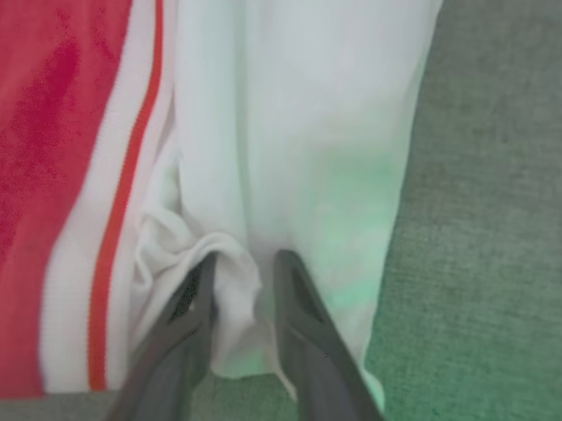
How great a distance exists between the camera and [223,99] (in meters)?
0.089

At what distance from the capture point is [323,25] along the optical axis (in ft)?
0.288

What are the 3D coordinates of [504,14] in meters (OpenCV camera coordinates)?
(0.050, -0.044, 0.093)

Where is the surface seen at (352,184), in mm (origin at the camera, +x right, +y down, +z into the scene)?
(15, -6, 89)

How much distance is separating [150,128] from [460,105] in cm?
7.1

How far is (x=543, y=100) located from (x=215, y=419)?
10.6cm

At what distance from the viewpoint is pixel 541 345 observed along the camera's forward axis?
3.60 inches

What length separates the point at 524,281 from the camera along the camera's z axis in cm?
9.2

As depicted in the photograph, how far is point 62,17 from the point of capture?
0.334 ft

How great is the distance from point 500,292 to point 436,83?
0.048m

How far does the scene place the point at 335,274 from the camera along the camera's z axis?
0.297ft

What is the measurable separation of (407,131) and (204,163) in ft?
0.151

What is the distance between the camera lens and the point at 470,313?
93mm

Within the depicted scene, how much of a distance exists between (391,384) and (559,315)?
38 mm

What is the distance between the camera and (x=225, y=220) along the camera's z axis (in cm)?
8.7

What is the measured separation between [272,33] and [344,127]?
2.7 cm

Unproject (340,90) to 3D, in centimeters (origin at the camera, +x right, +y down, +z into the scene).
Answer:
(1.2, -2.6, 8.7)

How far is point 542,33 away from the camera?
9.2 cm
